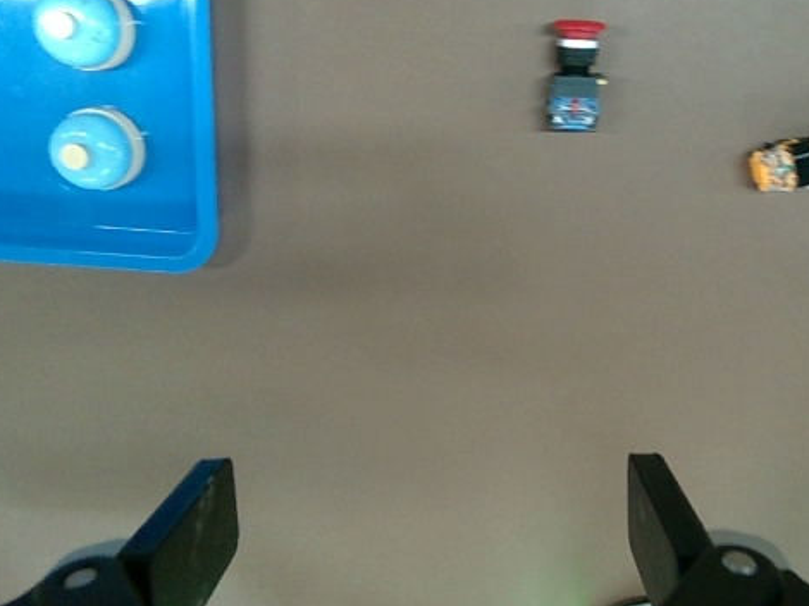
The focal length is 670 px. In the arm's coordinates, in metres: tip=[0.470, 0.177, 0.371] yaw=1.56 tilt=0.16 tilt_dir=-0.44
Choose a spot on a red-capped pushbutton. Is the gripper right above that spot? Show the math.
Red-capped pushbutton: at (568, 28)
Spot straight below the gripper: (487, 179)
Gap right in the picture: about 0.059 m
Gap up in the picture: about 0.113 m
Picture right, in the arm's axes = (cos(yaw), sin(yaw)) = (cos(1.56), sin(1.56)) = (0.011, 1.000)
Picture up, in the arm's axes = (-sin(yaw), cos(yaw)) = (-1.000, 0.011)
Move = gap right * picture right + gap up * picture up = 0.059 * (0.011, 1.000) + 0.113 * (-1.000, 0.011) = (-0.112, 0.060) m
Goal = tip + move = (0.470, 0.177) + (-0.112, 0.060) = (0.358, 0.237) m
Distance to move = sqrt((-0.112)^2 + 0.060^2) = 0.127 m
Lined up (within 0.02 m)? 0.127 >= 0.02, so no
